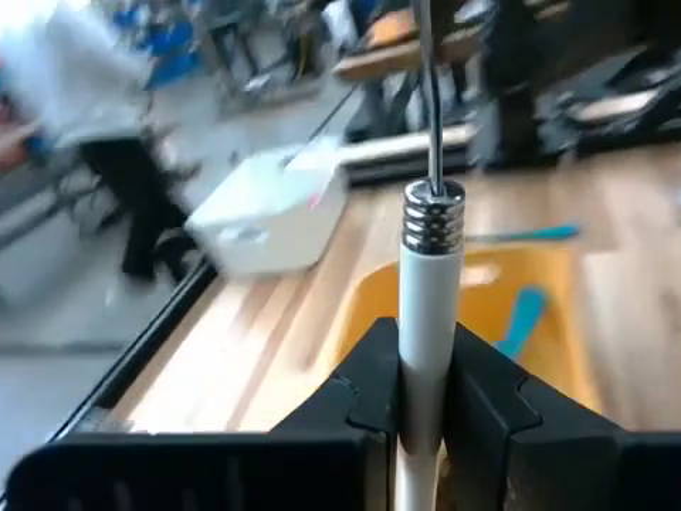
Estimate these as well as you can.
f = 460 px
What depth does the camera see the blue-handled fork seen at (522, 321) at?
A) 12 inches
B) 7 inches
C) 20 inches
A
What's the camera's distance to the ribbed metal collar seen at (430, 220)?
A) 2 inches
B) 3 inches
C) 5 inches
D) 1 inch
B
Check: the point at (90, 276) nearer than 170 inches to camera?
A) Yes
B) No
A
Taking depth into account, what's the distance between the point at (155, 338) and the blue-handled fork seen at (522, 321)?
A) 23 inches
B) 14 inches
B
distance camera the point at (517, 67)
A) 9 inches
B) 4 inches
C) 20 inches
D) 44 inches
C
